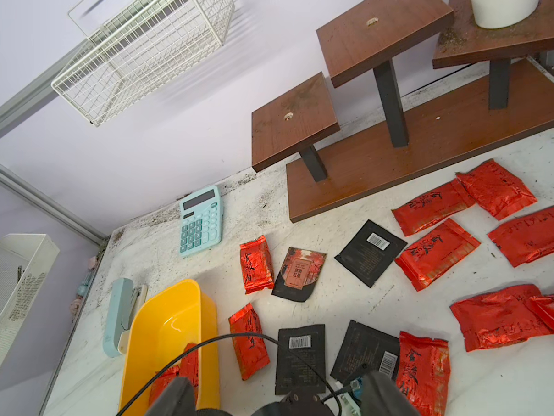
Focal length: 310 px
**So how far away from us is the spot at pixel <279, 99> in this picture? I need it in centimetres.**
57.2 centimetres.

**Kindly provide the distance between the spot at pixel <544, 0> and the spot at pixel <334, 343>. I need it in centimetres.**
49.5 centimetres.

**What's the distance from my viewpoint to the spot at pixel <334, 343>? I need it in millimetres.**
445 millimetres.

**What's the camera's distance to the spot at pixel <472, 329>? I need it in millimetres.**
364 millimetres.

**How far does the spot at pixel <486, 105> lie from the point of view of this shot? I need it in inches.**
20.7 inches.

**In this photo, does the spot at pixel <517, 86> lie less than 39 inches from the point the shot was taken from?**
Yes.

